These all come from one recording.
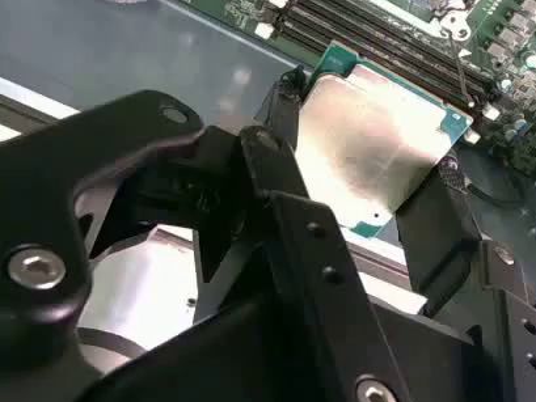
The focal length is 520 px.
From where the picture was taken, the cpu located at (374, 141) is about 143 mm away.
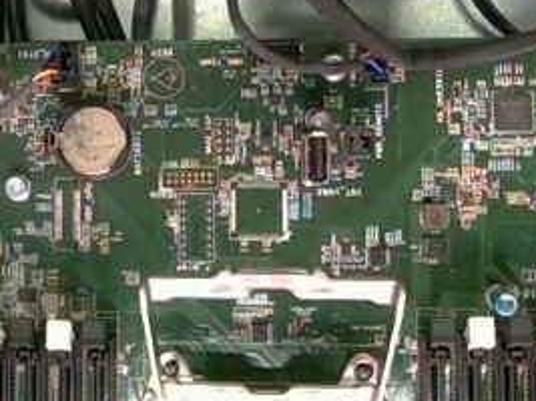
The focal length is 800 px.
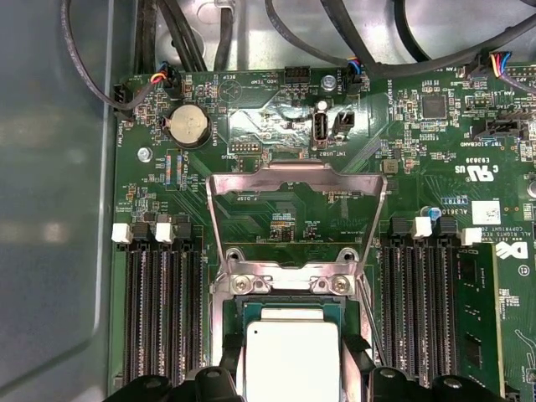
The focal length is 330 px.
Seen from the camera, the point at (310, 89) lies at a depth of 169 mm.
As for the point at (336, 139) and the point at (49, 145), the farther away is the point at (336, 139).
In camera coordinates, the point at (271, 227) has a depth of 164 mm.
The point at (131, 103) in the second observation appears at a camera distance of 235 mm.
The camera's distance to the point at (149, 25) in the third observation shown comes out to 193 mm.
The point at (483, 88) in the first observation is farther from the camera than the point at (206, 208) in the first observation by 199 mm.
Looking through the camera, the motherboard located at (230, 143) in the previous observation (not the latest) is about 235 mm away.
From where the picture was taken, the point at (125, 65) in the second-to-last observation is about 234 mm away.
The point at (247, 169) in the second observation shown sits 235 mm from the camera.
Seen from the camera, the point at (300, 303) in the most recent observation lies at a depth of 154 mm.
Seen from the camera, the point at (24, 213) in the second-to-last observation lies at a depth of 236 mm.
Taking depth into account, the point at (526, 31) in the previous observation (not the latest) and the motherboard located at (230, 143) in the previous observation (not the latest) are 91 mm apart.
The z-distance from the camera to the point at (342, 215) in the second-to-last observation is 236 mm.
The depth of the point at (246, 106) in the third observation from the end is 260 mm.
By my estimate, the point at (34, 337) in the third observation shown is 120 mm from the camera.
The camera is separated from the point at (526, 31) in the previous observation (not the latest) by 228 mm.
